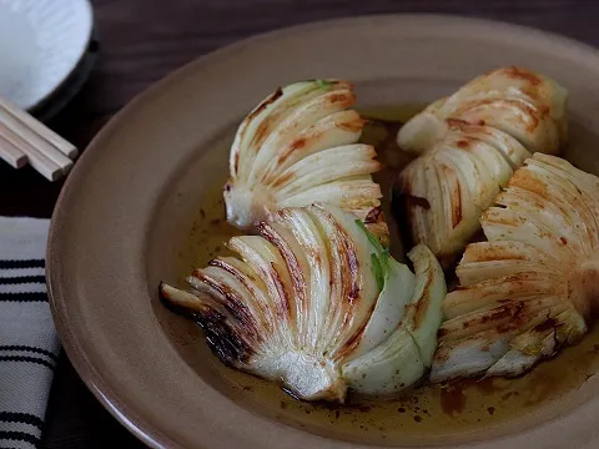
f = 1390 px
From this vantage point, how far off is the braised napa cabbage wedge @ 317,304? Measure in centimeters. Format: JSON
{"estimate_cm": 59.2}

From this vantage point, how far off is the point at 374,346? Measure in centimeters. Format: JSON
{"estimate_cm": 58.4}

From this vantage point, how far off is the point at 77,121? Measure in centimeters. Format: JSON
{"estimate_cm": 77.1}

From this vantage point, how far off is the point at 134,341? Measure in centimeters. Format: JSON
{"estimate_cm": 60.2}

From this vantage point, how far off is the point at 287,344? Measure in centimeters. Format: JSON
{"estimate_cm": 59.4}

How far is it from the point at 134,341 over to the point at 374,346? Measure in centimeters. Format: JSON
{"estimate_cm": 10.5}

